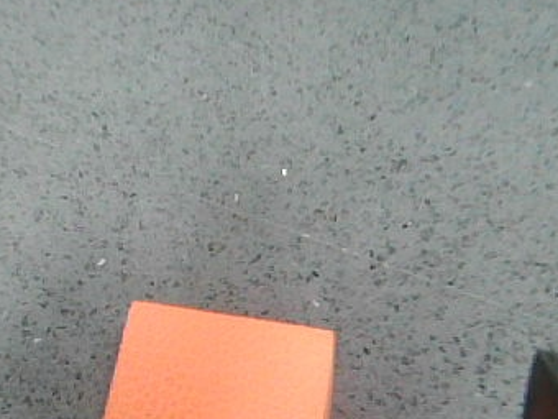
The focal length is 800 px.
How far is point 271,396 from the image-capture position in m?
0.217

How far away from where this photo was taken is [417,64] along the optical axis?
0.341 meters

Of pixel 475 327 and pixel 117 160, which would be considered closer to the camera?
pixel 475 327

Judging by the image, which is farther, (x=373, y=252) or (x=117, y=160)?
(x=117, y=160)

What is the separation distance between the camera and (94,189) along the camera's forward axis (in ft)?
1.056

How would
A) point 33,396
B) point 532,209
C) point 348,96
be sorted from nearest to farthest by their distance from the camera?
point 33,396 < point 532,209 < point 348,96

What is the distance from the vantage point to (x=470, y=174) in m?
0.316

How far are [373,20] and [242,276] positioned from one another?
0.130 meters

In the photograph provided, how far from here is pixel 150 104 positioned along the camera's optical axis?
0.339 meters

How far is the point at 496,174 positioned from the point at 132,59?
160 mm

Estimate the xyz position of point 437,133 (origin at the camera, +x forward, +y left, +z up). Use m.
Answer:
(0.325, -0.062, 0.030)

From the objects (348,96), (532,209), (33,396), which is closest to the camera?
(33,396)

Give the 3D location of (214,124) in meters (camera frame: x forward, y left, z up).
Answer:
(0.333, 0.027, 0.035)

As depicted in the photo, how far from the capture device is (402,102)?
0.333 meters

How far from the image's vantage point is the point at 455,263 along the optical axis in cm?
30.0

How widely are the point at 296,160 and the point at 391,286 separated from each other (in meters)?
0.065

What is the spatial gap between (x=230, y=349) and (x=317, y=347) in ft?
0.080

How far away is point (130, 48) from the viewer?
354mm

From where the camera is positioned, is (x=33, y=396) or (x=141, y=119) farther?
(x=141, y=119)

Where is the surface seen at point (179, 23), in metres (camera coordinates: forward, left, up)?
(0.358, 0.044, 0.082)

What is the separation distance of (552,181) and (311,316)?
10.5 cm

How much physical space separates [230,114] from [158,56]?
4.5cm

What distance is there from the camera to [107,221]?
1.034 ft
